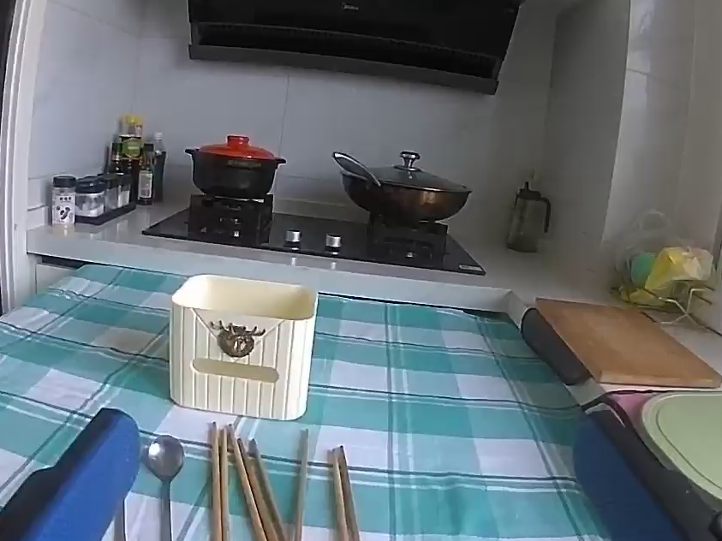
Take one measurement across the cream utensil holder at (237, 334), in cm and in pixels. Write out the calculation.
Physical size ≈ 15.5 cm
Opposite edges: (169, 338), (310, 355)
Size in pixels = √((310 - 169)² + (355 - 338)²) = 142 px
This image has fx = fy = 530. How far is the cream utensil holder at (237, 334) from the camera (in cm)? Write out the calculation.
Depth = focal length × physical size / size in pixels = 530 × 15.5 / 142 = 57.9 cm
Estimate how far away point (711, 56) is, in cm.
90.4
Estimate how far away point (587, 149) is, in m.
1.18
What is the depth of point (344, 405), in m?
0.62
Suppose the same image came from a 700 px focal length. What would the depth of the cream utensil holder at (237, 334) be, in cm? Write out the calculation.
Depth = focal length × physical size / size in pixels = 700 × 15.5 / 142 = 76.4 cm
